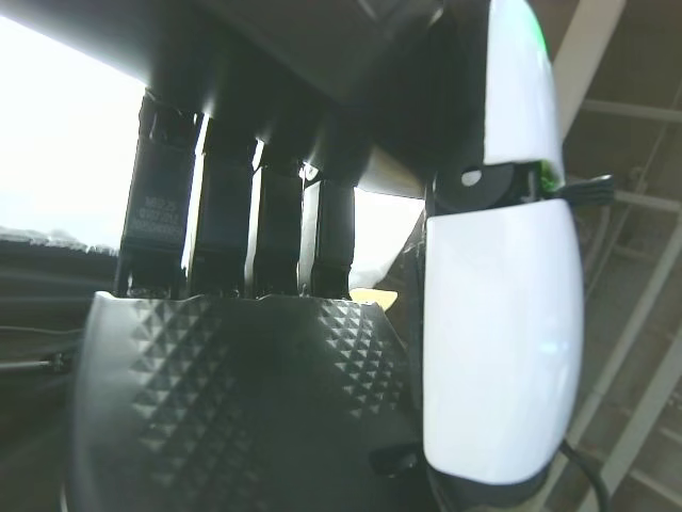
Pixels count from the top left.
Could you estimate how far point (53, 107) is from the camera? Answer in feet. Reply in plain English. Estimated at 0.8ft.
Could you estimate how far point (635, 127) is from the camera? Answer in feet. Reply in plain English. Estimated at 6.1ft.
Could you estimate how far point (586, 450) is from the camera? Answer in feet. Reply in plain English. Estimated at 6.8ft.
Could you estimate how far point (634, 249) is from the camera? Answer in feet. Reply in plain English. Estimated at 6.2ft.
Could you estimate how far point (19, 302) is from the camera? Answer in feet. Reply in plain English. Estimated at 1.1ft.
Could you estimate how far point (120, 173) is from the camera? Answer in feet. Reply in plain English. Estimated at 1.0ft.
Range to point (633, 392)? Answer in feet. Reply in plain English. Estimated at 6.4ft.
